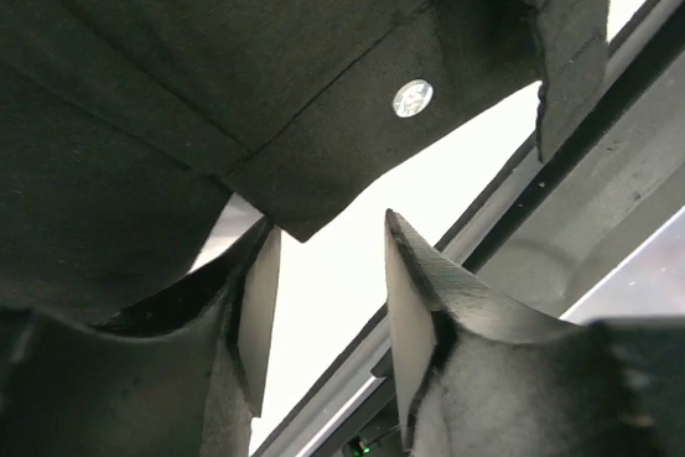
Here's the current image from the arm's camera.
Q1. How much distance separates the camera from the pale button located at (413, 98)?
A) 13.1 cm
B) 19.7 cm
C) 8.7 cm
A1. A

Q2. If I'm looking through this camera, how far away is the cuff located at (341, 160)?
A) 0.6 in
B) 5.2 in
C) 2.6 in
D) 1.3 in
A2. B

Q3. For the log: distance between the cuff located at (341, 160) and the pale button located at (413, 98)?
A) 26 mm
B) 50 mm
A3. A

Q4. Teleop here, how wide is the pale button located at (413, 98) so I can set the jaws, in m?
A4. 0.012 m

